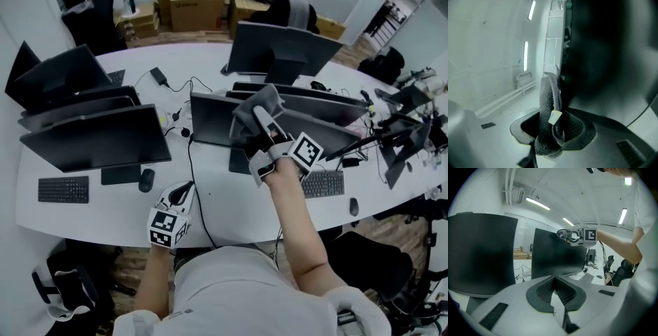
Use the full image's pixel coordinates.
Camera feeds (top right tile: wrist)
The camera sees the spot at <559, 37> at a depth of 2.1 m.
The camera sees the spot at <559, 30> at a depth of 1.9 m.
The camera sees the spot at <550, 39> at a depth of 2.2 m.
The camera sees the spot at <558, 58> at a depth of 2.4 m.
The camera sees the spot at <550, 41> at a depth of 2.2 m.
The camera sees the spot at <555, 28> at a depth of 2.0 m.
